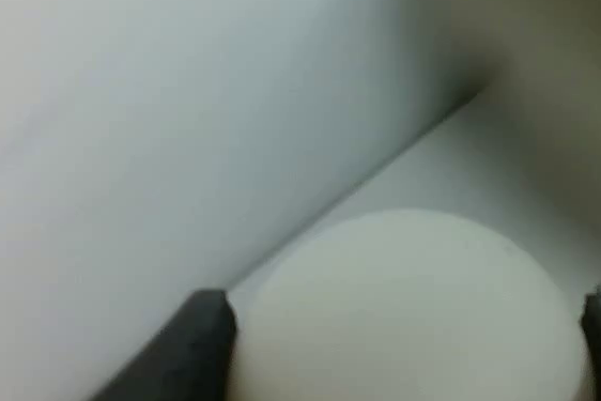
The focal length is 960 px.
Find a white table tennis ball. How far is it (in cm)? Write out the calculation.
Position in the image: (422, 351)
Endpoints: (234, 353), (587, 353)
Apparent size = 587 − 234 = 353 px
True size ≈ 3.8 cm
Distance from the camera = focal length × true size ÷ apparent size = 960 × 3.8 ÷ 353 = 10.3 cm
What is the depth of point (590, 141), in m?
0.228
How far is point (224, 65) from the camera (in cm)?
23.5
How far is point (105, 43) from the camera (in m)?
0.203
